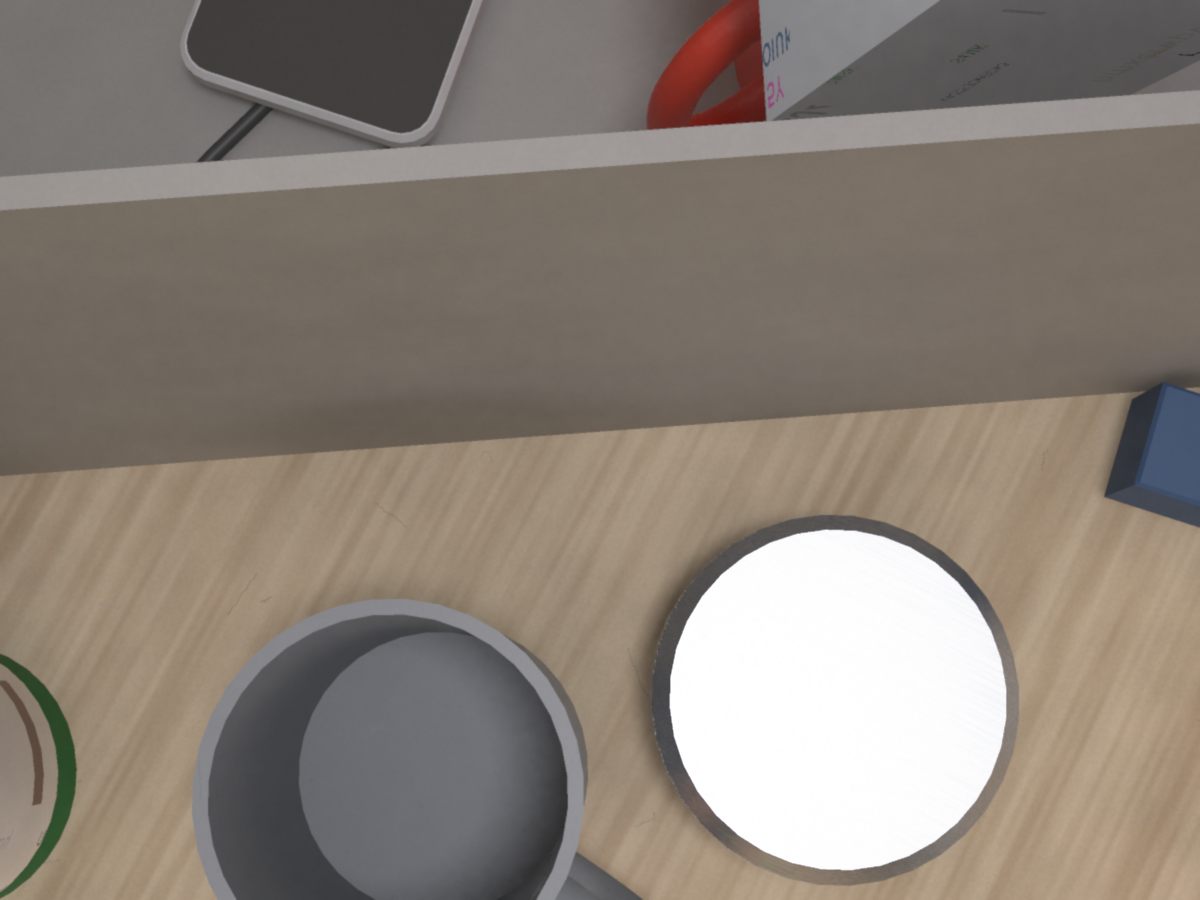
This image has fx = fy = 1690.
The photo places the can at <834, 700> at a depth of 15.3in.
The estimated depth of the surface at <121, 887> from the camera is 16.4in.
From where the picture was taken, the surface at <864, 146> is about 8.4in away.
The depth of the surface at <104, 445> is 15.6in.
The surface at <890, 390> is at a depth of 15.8in.
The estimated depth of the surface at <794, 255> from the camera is 10.5in.
